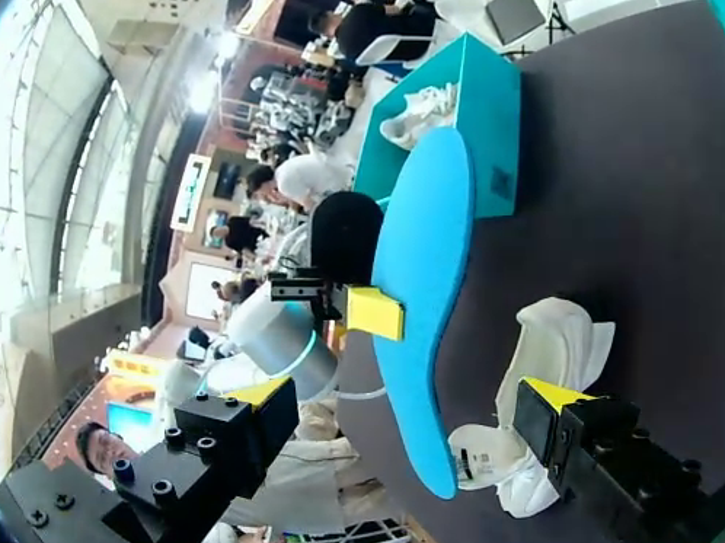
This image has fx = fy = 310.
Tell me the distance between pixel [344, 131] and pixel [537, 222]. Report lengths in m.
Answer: 4.52
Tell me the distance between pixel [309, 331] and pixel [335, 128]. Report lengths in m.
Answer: 4.47
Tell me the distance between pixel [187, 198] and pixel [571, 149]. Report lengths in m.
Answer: 7.14
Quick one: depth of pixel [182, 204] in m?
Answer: 5.89
